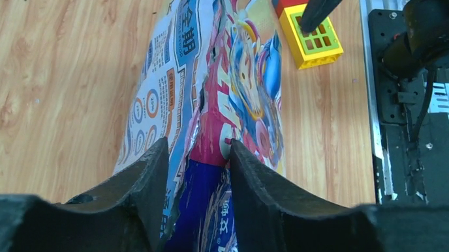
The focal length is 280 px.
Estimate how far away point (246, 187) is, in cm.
9.6
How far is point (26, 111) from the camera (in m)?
0.43
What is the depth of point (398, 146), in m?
0.41
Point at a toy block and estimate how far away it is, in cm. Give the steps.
Position in the image: (315, 47)
Endpoints: (289, 43), (332, 26)
Apparent span = √((332 − 289)² + (43 − 26)²) = 46 px
Real span ≈ 6.9 cm
Depth = focal length × real span ÷ apparent span = 280 × 6.9 ÷ 46 = 42.0 cm
